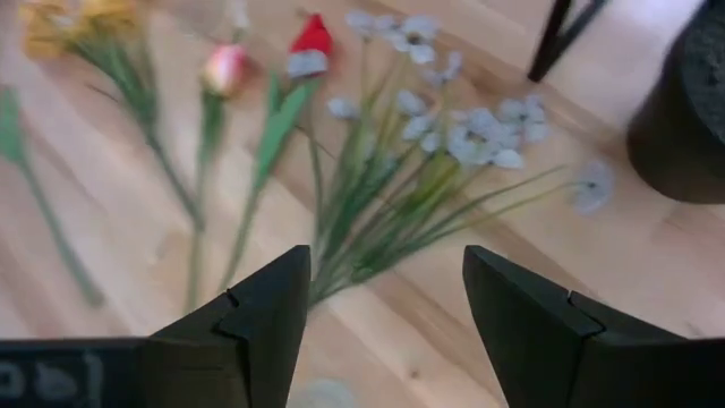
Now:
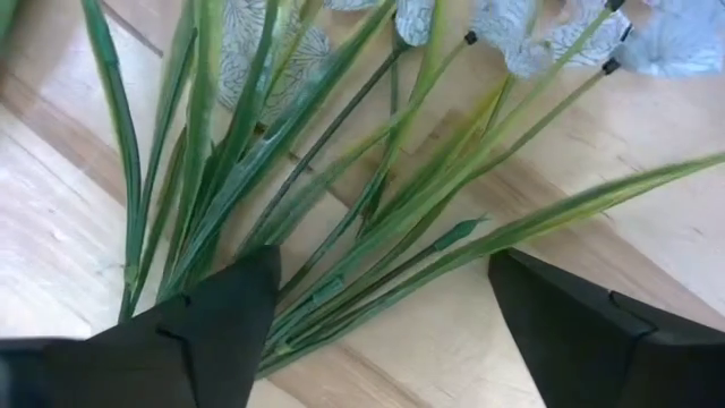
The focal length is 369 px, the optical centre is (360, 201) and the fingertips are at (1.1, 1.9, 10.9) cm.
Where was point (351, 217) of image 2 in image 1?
[397, 214]
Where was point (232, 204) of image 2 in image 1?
[358, 211]
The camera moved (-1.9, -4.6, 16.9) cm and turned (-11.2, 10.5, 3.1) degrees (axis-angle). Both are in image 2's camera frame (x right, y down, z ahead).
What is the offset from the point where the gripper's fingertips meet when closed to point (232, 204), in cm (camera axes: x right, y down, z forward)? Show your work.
Same point in image 1: (358, 211)
Lens distortion: small
Corrected for the turn = (358, 211) rotated by (11.2, -10.5, -3.1) degrees = (287, 140)
Parallax in y = 140 - 204 = -64 px
Pixels from centre = 140 - 201 = -61 px
Depth = (focal length * move down - pixels from centre * move ahead) / parallax = (369 * (-4.6) - (-61) * 16.9) / (-64) = (-1697.4 - (-1030.9)) / (-64) = -666.5 / (-64) = 10.4 cm
Right of the camera = (x - centre x) * depth / focal length = (232 - 360) * 10.4 / 369 = -3.6 cm
Down from the camera = (y - centre y) * depth / focal length = (204 - 201) * 10.4 / 369 = 0.1 cm
From the fingertips = (right, down, depth) - fingertips = (-3.6, 0.1, 10.4) - (1.1, 1.9, 10.9) = (-4.7, -1.8, -0.5) cm
If I closed now, would that point be between the fingertips? maybe
